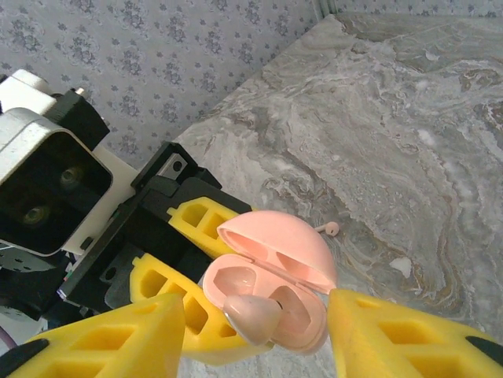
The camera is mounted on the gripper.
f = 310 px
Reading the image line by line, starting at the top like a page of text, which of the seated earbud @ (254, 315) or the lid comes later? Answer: the seated earbud
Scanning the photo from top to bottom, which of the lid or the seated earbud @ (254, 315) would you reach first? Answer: the lid
